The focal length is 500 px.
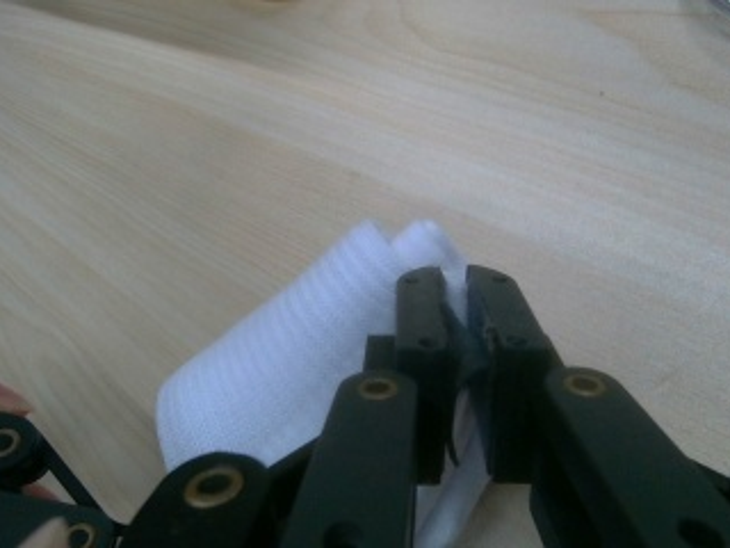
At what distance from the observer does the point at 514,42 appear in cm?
14.9

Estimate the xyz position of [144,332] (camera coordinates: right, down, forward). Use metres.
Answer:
(-0.081, 0.022, 0.191)

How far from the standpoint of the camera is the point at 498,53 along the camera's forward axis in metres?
0.15

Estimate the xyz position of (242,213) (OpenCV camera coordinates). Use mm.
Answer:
(-44, -22, 184)

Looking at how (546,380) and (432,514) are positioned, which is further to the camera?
(432,514)

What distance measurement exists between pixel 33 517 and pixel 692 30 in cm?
18.5

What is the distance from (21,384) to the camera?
0.22 m

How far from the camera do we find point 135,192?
21.7 cm

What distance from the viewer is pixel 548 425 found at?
63mm

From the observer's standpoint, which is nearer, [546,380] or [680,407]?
[546,380]

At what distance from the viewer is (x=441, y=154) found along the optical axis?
15.1 cm

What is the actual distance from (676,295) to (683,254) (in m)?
0.01

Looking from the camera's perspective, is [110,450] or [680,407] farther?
[110,450]

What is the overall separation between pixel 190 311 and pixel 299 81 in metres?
0.09

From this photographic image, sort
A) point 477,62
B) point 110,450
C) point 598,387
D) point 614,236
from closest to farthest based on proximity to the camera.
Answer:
point 598,387 → point 614,236 → point 477,62 → point 110,450

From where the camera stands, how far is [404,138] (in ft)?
0.52

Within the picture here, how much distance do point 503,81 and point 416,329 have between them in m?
0.10

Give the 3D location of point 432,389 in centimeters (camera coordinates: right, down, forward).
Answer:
(1.0, 1.7, 7.1)

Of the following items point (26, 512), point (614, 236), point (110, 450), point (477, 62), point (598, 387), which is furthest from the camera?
point (110, 450)

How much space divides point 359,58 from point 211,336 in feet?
0.36

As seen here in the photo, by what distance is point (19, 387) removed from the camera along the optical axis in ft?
0.72

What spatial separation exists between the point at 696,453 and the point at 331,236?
0.375 feet

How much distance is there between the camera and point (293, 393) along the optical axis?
0.308ft
